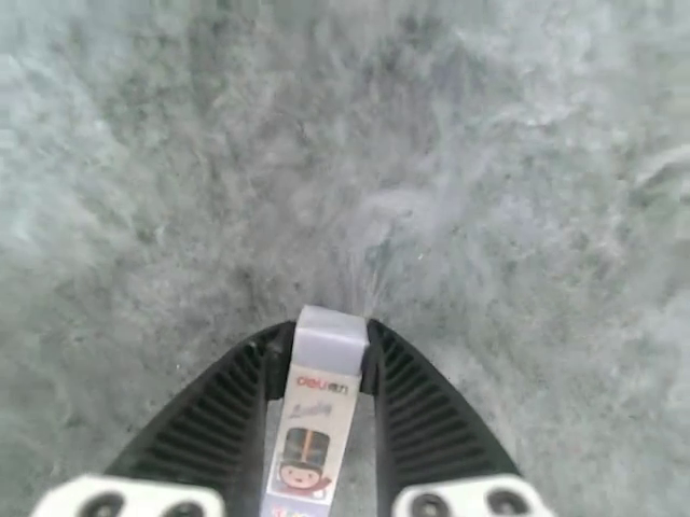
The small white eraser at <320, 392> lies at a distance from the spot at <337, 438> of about 0.5 in.
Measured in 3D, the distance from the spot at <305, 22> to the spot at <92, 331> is 4.4 in.
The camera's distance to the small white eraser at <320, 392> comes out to 4.8 in.
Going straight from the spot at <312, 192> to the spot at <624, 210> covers 3.6 in.
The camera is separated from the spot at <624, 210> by 5.7 in.
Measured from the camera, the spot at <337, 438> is 4.9 in away.
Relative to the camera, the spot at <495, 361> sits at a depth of 6.1 in.
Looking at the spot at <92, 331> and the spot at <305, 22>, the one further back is the spot at <92, 331>.
